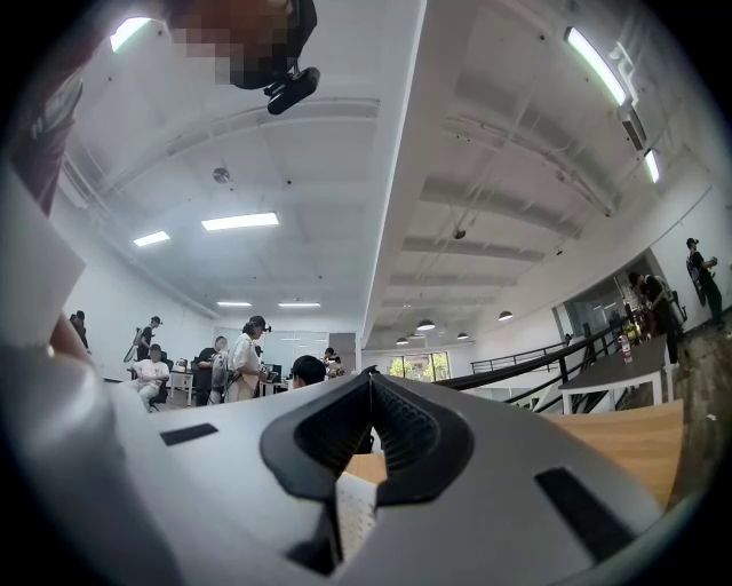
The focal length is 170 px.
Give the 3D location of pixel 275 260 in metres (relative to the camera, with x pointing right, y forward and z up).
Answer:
(-2.462, 4.196, 0.818)

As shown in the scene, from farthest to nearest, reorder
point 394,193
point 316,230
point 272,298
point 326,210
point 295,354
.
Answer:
point 272,298 > point 295,354 > point 316,230 > point 326,210 > point 394,193

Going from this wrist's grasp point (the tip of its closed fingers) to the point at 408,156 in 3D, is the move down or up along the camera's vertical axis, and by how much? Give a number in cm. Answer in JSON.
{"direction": "up", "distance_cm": 82.2}

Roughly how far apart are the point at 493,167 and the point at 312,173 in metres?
2.874

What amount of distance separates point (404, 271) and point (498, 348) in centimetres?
475.3

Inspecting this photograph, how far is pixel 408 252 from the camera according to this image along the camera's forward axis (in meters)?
4.192

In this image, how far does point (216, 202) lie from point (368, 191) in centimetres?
281.8

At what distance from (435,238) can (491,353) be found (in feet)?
16.950

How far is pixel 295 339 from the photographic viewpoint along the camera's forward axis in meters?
5.357

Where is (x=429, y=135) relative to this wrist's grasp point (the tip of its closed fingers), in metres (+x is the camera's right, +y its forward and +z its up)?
(0.331, 0.601, 0.883)

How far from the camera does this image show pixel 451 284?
5330 mm

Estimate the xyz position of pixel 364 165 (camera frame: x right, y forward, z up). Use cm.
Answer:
(-6.3, 222.0, 185.8)

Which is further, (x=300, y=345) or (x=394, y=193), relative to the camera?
(x=300, y=345)

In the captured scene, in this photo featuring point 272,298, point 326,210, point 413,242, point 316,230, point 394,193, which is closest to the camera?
point 394,193

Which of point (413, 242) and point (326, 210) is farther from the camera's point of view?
point (413, 242)

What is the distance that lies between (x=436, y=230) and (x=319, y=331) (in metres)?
4.586

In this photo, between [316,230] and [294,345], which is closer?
[316,230]

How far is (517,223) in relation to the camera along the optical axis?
322.4 cm

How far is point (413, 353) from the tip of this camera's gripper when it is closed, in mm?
7079

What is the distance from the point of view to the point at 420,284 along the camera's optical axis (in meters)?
5.237

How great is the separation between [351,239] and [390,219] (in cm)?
256.0

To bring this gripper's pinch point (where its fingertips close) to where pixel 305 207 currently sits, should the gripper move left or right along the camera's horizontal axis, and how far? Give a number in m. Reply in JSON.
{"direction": "left", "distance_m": 1.126}

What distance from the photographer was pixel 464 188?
250.3 cm

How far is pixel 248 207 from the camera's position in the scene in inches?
104.21

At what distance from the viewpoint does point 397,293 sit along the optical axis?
5910mm

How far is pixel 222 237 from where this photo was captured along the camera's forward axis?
10.505 ft

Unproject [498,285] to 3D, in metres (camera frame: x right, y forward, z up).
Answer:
(4.640, 5.355, 0.210)
